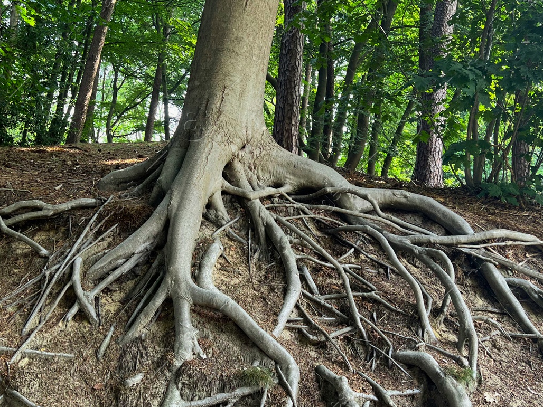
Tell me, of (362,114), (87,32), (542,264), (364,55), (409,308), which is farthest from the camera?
(87,32)

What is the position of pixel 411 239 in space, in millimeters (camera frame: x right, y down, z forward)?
(1441, 378, 4822)

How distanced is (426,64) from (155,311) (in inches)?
284

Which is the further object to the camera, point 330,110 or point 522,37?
point 330,110

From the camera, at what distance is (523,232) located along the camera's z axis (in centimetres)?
556

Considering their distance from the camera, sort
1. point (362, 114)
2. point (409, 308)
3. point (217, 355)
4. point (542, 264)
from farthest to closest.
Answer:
point (362, 114), point (542, 264), point (409, 308), point (217, 355)

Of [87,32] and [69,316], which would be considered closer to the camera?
[69,316]

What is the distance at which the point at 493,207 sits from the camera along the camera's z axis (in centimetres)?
658

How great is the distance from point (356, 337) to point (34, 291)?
266 centimetres

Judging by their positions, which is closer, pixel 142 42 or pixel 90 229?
pixel 90 229

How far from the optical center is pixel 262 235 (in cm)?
459

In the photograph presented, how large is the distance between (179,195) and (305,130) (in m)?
5.94

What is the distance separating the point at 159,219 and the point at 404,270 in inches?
89.2

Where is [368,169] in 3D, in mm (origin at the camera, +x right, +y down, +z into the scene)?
(2800, -973, 13646)

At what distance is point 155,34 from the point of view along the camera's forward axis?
16.8 metres

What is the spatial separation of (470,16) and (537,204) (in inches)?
143

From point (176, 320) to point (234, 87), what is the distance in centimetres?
251

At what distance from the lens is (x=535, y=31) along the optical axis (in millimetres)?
5651

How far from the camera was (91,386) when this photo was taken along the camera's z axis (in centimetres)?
335

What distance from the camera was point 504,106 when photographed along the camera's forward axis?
6448mm

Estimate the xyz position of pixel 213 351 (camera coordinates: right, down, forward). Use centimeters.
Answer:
(-43, 111, 352)

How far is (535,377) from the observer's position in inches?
153

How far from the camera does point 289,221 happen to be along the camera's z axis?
4814mm
